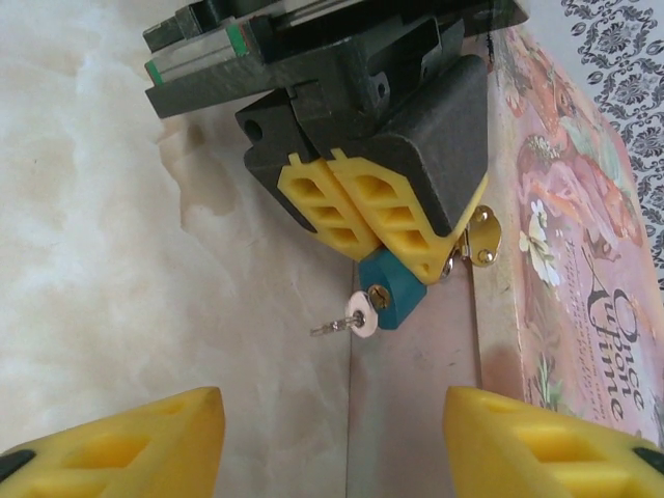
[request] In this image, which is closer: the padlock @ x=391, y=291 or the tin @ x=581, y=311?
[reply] the padlock
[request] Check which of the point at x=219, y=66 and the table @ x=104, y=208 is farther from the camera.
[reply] My answer is the table @ x=104, y=208.
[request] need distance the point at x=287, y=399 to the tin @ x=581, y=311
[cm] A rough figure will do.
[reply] It's about 12 cm.
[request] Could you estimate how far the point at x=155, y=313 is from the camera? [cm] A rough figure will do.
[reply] Around 14 cm.
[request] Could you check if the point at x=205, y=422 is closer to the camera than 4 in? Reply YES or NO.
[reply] YES
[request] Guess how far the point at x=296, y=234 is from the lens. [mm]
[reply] About 188 mm from the camera.
